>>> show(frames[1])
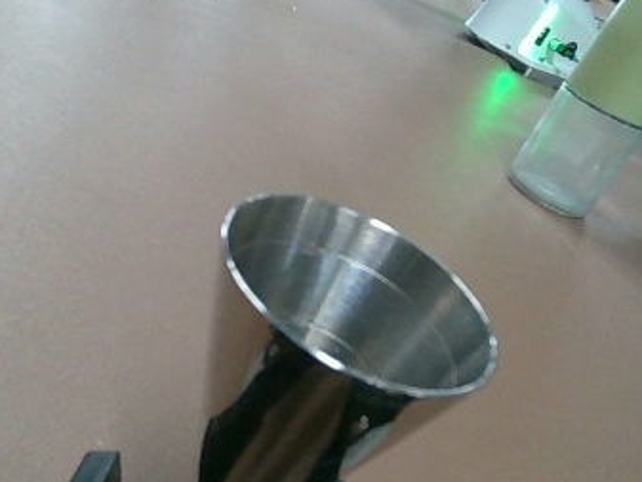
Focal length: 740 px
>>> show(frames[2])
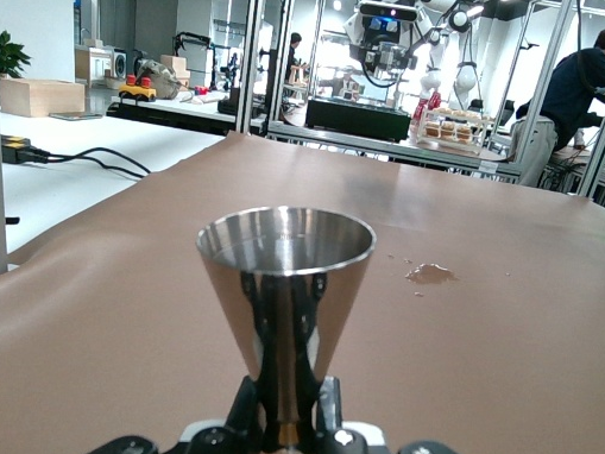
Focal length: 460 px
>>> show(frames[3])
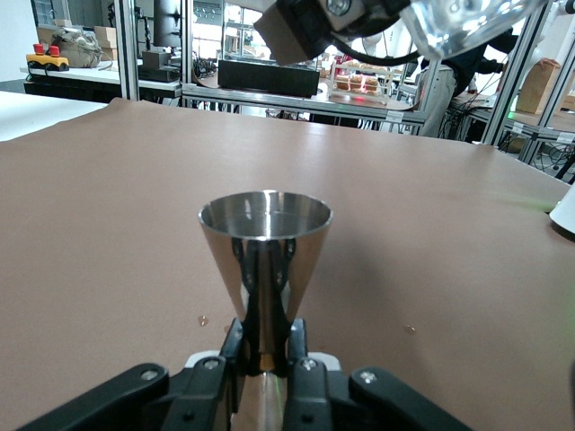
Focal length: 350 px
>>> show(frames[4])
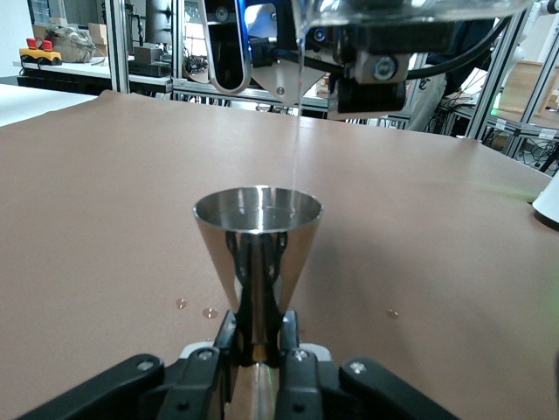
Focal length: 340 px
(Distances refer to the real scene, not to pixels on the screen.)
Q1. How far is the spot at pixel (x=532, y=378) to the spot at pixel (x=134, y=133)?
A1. ~0.729 meters

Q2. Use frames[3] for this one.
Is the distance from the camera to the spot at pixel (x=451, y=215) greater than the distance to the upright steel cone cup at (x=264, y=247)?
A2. yes

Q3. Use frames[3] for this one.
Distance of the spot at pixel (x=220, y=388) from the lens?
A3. ~0.104 meters

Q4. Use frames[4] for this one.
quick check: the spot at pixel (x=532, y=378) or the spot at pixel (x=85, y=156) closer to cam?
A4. the spot at pixel (x=532, y=378)

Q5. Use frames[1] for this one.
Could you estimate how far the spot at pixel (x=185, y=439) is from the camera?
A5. ~0.234 meters

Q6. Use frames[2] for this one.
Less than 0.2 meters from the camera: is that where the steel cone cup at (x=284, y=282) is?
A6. yes

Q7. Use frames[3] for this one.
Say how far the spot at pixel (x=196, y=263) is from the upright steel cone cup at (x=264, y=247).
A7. ~0.273 meters

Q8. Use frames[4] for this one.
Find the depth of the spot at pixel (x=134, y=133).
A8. ~0.703 meters

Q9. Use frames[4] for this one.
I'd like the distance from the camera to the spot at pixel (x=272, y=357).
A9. ~0.139 meters

